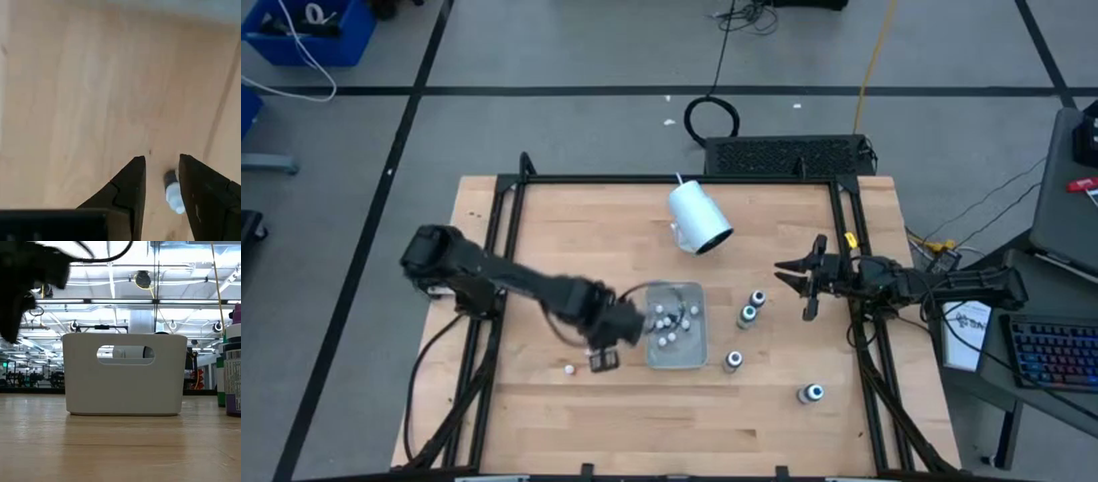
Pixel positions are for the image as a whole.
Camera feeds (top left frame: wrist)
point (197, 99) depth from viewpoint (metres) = 0.179
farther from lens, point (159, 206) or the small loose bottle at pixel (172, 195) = point (159, 206)
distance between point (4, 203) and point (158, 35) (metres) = 0.216
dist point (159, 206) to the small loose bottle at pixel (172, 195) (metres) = 0.041
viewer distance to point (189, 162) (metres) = 0.092
